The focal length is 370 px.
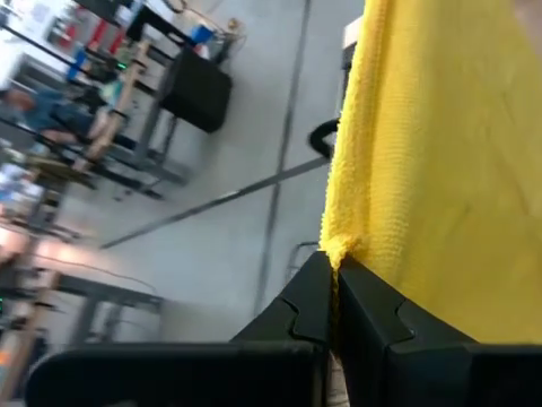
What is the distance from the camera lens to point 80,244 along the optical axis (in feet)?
16.283

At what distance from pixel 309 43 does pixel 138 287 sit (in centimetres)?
291.6

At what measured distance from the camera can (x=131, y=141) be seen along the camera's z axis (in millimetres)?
4132

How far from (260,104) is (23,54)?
2794 millimetres

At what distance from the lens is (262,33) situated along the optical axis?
3.908 metres

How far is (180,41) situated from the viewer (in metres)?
4.542

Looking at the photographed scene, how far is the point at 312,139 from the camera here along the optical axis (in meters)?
0.769

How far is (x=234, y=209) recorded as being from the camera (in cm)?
296.3

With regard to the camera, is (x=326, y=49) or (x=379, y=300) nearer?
(x=379, y=300)

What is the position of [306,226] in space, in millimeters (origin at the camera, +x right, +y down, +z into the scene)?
(217, 139, 2181)

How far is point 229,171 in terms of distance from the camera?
129.47 inches

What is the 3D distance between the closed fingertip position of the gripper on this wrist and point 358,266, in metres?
0.017

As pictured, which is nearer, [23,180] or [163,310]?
[163,310]

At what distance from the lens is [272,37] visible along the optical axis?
3.682 m

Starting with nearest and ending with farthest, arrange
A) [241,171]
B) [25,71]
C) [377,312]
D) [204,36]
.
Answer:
[377,312] → [241,171] → [25,71] → [204,36]

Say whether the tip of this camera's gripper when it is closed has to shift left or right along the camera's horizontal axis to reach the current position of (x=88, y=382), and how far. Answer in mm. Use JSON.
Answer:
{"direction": "left", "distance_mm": 37}

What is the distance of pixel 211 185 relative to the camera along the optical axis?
3473 mm

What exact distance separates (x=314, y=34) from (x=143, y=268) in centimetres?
286.1

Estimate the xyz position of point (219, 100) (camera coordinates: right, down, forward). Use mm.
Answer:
(-516, -1057, 3811)

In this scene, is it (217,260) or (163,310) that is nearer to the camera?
(217,260)

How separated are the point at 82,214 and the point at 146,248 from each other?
1.446 m

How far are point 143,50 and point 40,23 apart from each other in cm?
117.4

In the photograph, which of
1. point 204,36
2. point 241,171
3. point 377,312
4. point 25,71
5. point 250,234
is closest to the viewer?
point 377,312

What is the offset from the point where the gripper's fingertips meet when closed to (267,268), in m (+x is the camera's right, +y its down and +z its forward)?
(-0.040, 0.393, 2.225)

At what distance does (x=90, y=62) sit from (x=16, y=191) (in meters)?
1.702

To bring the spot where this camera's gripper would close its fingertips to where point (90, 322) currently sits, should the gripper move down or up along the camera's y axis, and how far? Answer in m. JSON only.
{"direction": "down", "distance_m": 0.933}

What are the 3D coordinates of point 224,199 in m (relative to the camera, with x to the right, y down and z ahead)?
(-0.391, -0.033, 3.168)
